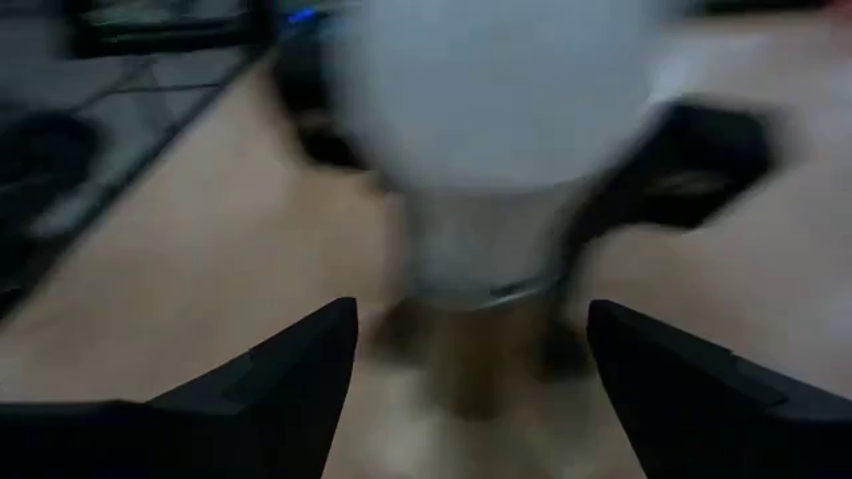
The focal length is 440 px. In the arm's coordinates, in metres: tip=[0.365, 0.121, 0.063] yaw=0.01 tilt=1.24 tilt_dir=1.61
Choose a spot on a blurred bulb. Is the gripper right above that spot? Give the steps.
Blurred bulb: at (493, 120)
Going straight down, the gripper lands at: (469, 313)
Gap right in the picture ~ 0.005 m
Gap up in the picture ~ -0.005 m, ignoring height (the point only appears above the landing spot because of the viewpoint)
Picture right, in the arm's axes = (cos(yaw), sin(yaw)) = (cos(0.01), sin(0.01)) = (1.000, 0.010)
Picture up, in the arm's axes = (-sin(yaw), cos(yaw)) = (-0.010, 1.000)
Move = gap right * picture right + gap up * picture up = 0.005 * (1.000, 0.010) + (-0.005) * (-0.010, 1.000) = (0.005, -0.005) m
Target = tip + move = (0.365, 0.121) + (0.005, -0.005) = (0.370, 0.116) m
Length of the move = sqrt(0.005**2 + (-0.005)**2) = 0.007 m
Lined up (within 0.02 m)? 0.007 < 0.02, so yes
